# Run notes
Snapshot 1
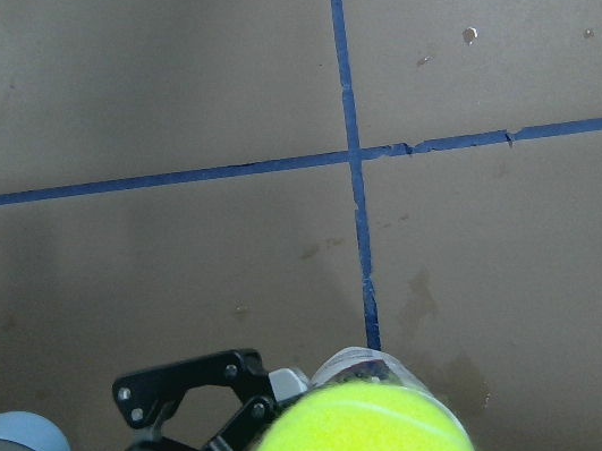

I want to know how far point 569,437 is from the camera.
The z-distance from the camera to point 569,437 is 393 millimetres.
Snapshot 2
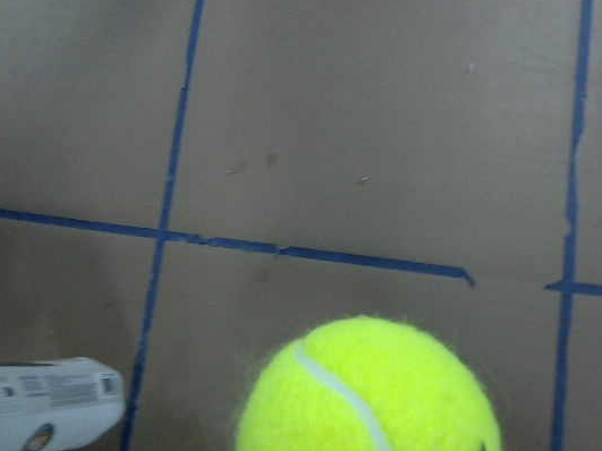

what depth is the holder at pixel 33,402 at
From where the picture was taken, the holder at pixel 33,402 is about 418 millimetres away.
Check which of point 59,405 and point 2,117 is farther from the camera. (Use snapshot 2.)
Of point 59,405 and point 2,117, the more distant from the viewpoint is point 2,117.
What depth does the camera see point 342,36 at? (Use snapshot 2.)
The scene depth at point 342,36 is 537 millimetres.
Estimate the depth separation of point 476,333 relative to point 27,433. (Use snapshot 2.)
Along the optical axis, point 476,333 is offset behind point 27,433 by 64 millimetres.
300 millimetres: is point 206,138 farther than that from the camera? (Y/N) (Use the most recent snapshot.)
Y.
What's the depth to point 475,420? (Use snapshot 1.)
The range from the camera to point 475,420 is 406 millimetres.
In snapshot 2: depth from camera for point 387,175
In camera coordinates, point 387,175 has a depth of 508 millimetres.
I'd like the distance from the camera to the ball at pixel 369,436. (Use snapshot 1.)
The camera sees the ball at pixel 369,436 at a depth of 161 millimetres.
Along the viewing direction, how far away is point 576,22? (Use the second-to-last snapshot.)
As far as I can tell, point 576,22 is 422 millimetres from the camera.
